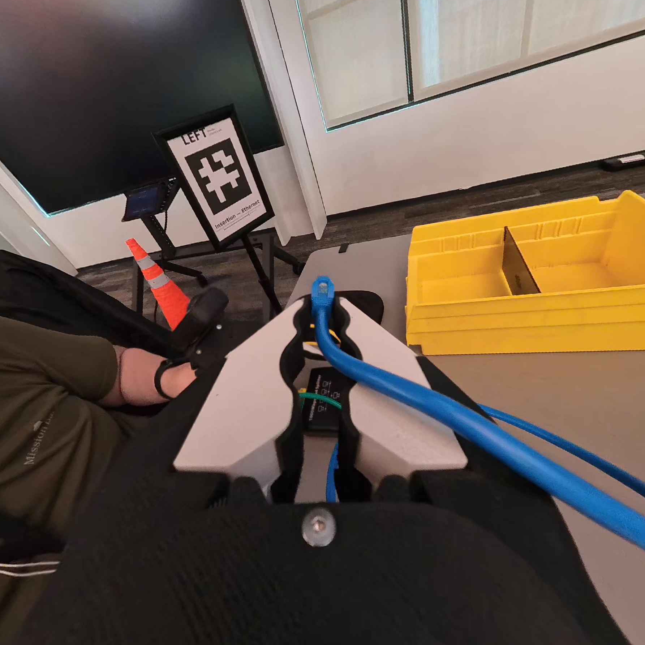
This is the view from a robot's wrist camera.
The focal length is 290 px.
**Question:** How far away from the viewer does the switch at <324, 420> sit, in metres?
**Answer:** around 0.339 m

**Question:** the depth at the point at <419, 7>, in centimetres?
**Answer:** around 199.1 cm

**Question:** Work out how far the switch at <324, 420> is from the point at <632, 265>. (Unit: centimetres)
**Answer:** around 44.8 cm

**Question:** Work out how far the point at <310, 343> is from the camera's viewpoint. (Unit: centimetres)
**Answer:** around 37.7 cm

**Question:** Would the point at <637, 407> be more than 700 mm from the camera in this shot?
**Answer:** no

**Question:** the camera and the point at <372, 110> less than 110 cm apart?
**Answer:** no

